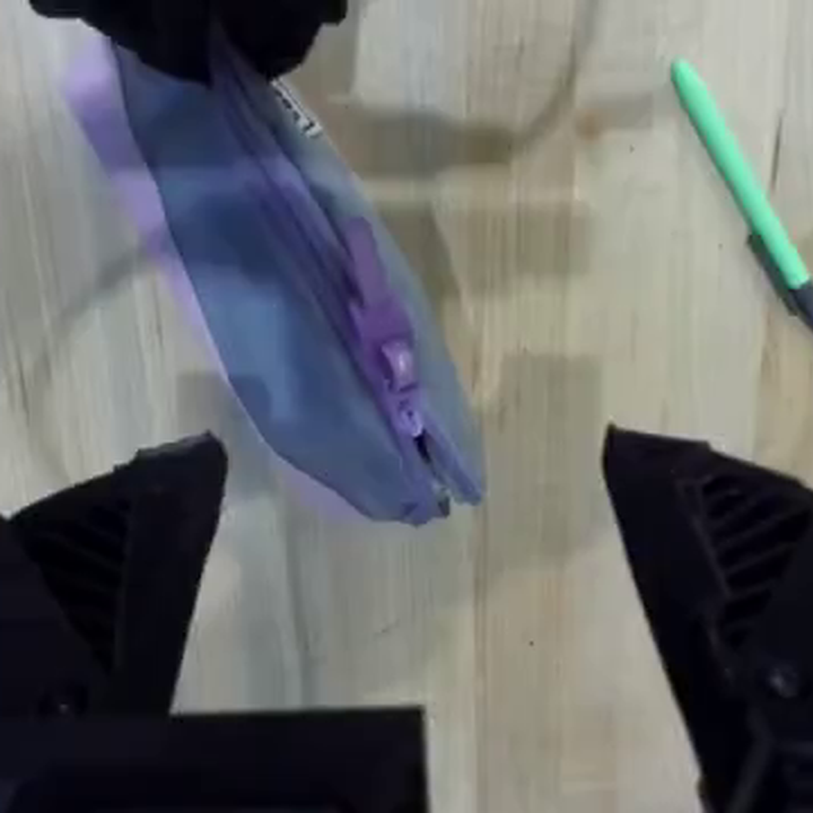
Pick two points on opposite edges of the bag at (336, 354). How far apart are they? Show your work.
Physical size ≈ 17.4 cm
Edges: (169, 77), (436, 518)
Size in pixels = √((436 - 169)² + (518 - 77)²) = 516 px
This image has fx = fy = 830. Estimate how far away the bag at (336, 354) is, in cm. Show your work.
Distance from the camera = focal length × physical size / size in pixels = 830 × 17.4 / 516 = 28.0 cm
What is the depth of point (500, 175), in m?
0.35
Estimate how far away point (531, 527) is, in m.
0.40
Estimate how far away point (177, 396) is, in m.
0.37
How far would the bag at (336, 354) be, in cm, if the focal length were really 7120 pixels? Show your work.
Distance from the camera = focal length × physical size / size in pixels = 7120 × 17.4 / 516 = 240.1 cm
